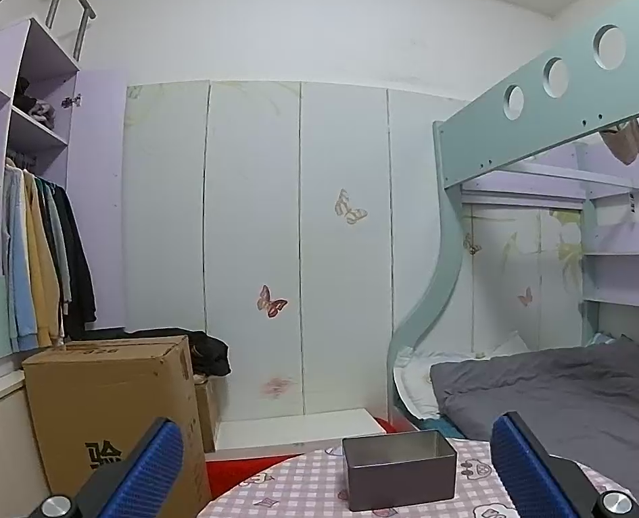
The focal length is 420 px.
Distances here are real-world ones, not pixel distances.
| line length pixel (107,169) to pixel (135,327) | 0.66 metres |
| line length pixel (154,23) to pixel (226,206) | 1.01 metres |
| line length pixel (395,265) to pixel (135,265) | 1.09 metres |
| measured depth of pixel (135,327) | 1.59 metres |
